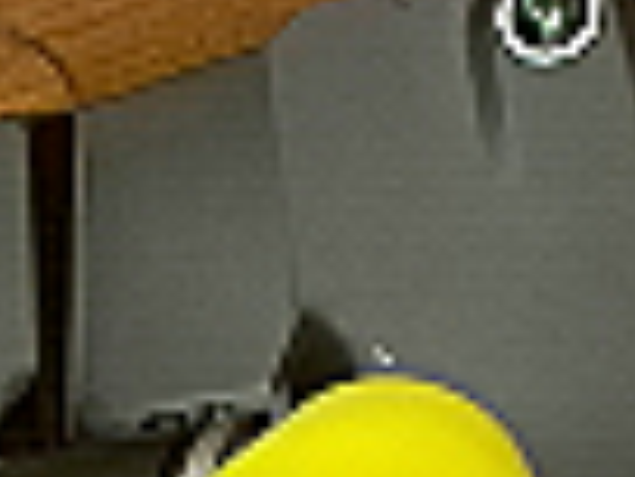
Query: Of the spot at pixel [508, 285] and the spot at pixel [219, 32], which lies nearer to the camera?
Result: spot at pixel [508, 285]
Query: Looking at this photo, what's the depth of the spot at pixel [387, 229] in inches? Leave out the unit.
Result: 18.6
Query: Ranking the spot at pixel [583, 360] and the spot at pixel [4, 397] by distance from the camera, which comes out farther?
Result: spot at pixel [4, 397]
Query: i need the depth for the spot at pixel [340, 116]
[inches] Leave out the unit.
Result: 19.6
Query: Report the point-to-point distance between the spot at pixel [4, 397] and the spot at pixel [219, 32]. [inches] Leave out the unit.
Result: 16.2
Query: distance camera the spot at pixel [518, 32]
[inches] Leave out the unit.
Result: 17.6
